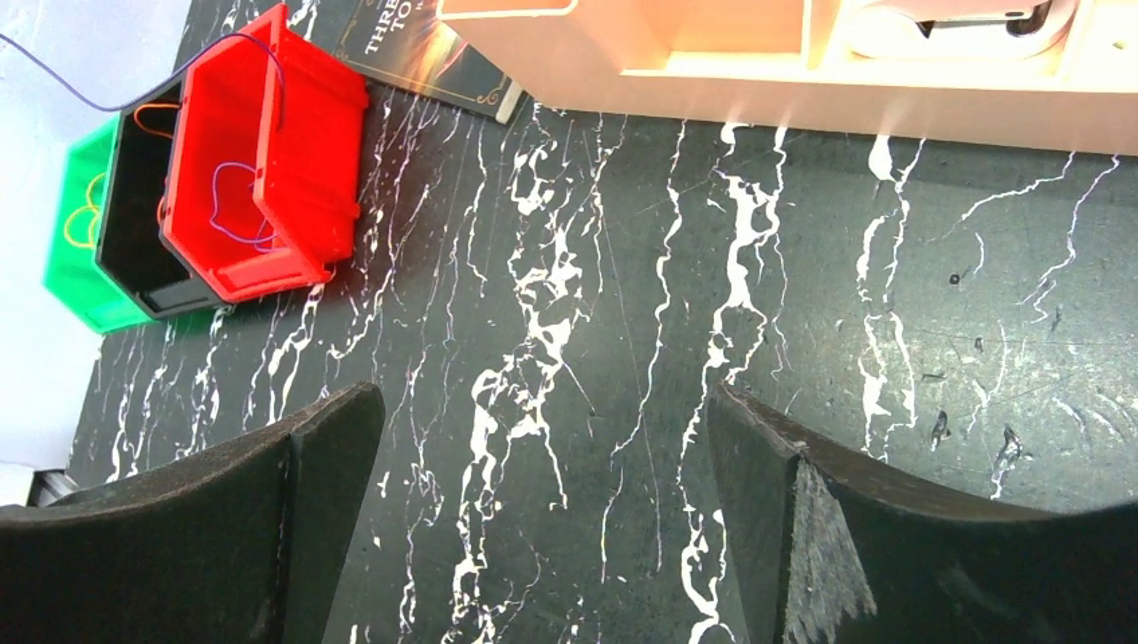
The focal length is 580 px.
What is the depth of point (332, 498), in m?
0.12
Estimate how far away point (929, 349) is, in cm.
21.8
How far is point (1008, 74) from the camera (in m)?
0.20
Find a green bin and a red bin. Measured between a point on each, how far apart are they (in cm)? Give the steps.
Green bin: at (77, 281), depth ~ 55.0 cm
Red bin: at (266, 137), depth ~ 36.1 cm
Gap in the image plane ~ 29.2 cm
Depth gap = 55.0 - 36.1 = 18.9 cm
Distance = sqrt(gap in the image plane**2 + depth gap**2) = sqrt(29.2**2 + 18.9**2) = 34.8 cm
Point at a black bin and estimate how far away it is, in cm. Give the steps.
Location: (164, 285)
Edge pixels: (128, 109), (165, 317)
Size in the image = sqrt((165 - 128)**2 + (317 - 109)**2) = 211 px
True size ~ 18.2 cm
Depth = focal length * true size / size in the image = 580 * 18.2 / 211 = 50.0 cm
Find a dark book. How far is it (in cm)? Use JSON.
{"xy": [400, 47], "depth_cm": 42.0}
